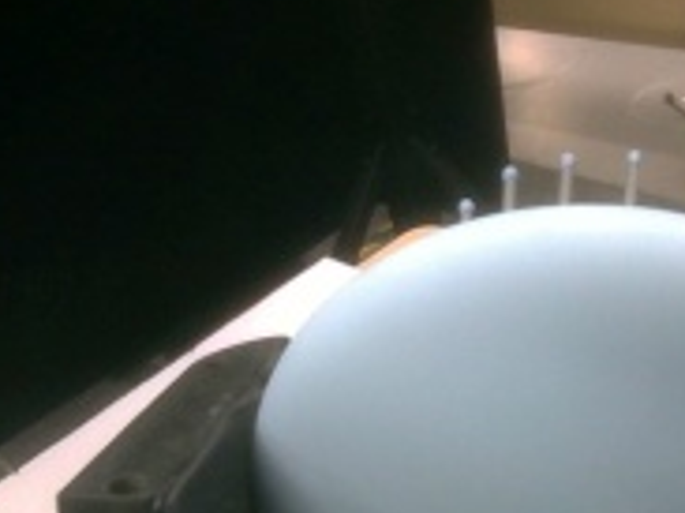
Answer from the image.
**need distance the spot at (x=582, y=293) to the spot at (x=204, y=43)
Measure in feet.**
4.6

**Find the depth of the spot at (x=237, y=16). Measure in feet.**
4.7

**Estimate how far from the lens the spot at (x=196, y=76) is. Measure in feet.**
4.7

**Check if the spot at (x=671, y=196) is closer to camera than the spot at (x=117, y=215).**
nope

